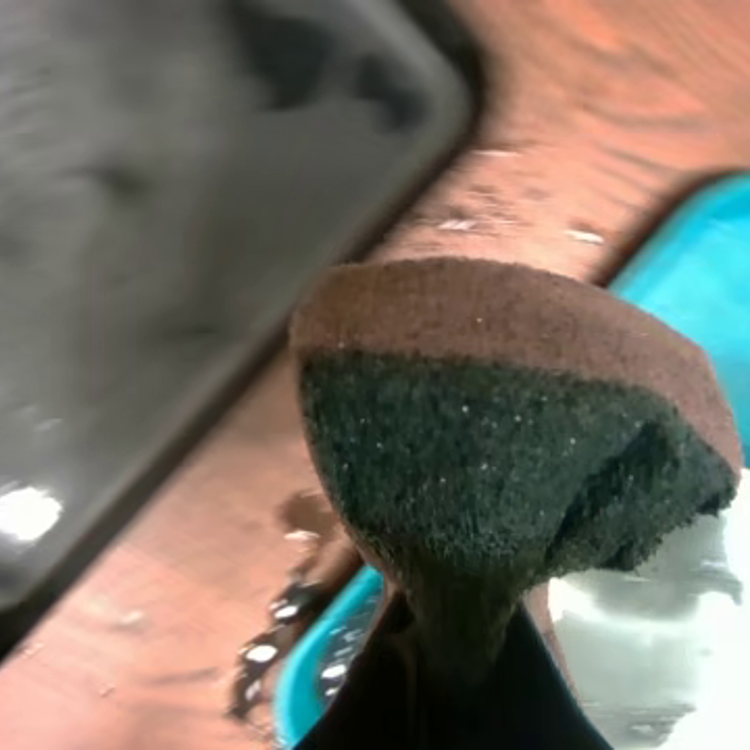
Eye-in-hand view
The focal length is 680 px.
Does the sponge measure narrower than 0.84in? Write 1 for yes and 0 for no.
0

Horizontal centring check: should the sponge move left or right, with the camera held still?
left

